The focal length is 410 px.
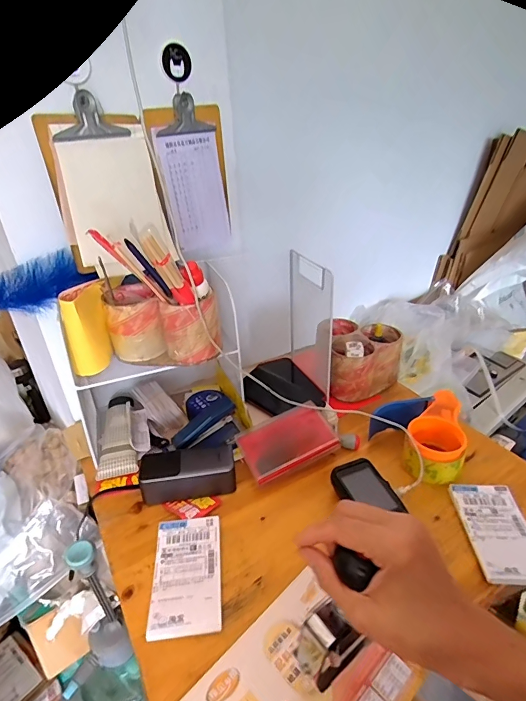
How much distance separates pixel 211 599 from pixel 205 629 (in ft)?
0.094

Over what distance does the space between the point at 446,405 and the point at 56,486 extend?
29.31 inches

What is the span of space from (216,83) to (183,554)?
72.5 centimetres

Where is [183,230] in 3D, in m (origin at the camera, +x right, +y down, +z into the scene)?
(-0.135, -0.204, 0.696)

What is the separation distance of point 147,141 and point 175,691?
0.680m

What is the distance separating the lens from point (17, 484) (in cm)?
81.7

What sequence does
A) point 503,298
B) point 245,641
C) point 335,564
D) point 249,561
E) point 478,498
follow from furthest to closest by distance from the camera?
1. point 503,298
2. point 478,498
3. point 249,561
4. point 245,641
5. point 335,564

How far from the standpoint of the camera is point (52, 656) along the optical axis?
2.296 feet

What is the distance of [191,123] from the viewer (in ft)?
2.101

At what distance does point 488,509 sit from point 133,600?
444 millimetres

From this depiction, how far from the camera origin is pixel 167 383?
32.68 inches

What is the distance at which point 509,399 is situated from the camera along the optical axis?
47.05 inches

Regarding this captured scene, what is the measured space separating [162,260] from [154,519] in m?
0.331

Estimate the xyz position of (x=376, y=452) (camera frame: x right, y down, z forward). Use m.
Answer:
(0.177, 0.158, 0.640)

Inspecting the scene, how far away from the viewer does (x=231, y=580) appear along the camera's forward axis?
0.471 metres

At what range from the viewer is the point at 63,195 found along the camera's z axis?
548 mm

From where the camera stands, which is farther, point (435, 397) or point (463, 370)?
point (463, 370)

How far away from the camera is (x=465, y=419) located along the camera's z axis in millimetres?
1054

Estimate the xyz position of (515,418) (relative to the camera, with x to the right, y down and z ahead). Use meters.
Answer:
(0.739, 0.199, 1.202)

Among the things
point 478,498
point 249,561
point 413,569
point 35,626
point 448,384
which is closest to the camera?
point 413,569

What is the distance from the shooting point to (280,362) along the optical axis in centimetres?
83.3

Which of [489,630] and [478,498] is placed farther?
[478,498]

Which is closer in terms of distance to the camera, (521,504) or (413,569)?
(413,569)
